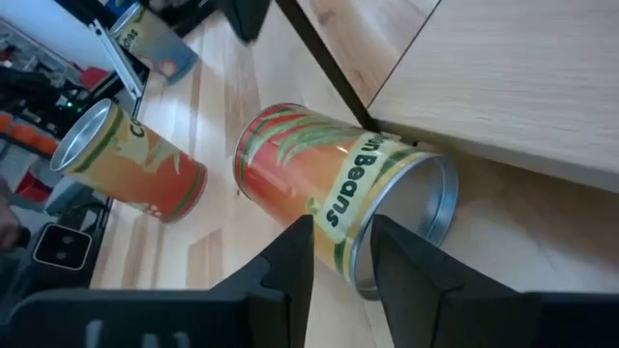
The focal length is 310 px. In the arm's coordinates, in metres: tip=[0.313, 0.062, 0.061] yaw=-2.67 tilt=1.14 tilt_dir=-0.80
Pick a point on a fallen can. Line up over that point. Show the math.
Fallen can: at (334, 197)
Where the gripper would land: (348, 234)
Offset right in the picture ≈ -0.003 m
Offset up in the picture ≈ 0.015 m
Picture right, in the arm's axes = (cos(yaw), sin(yaw)) = (cos(-2.67), sin(-2.67)) = (-0.891, -0.454)
Picture up, in the arm's axes = (-sin(yaw), cos(yaw)) = (0.454, -0.891)
Move = offset right × picture right + offset up × picture up = -0.003 × (-0.891, -0.454) + 0.015 × (0.454, -0.891) = (0.009, -0.012) m
New position = tip + move = (0.313, 0.062) + (0.009, -0.012) = (0.322, 0.050) m
Length of the move = √(0.009² + (-0.012)²) = 0.015 m
Lined up before the move (within 0.02 m)? 0.015 < 0.02, so yes
